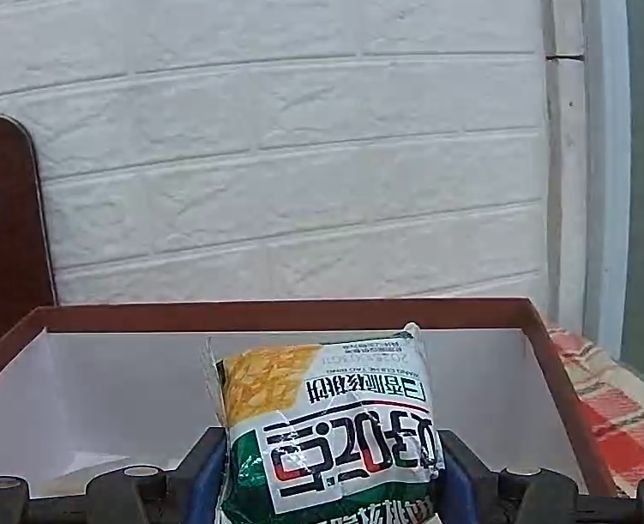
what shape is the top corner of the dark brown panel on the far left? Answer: It's rounded.
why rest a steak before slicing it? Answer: Resting helps the meat hold on to its juices when you cut it.
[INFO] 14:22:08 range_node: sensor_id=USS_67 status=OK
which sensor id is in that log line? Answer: USS_67
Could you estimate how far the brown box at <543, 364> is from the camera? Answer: 28.0 cm
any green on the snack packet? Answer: Yes, near the bottom.
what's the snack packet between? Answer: The two gripper fingers.
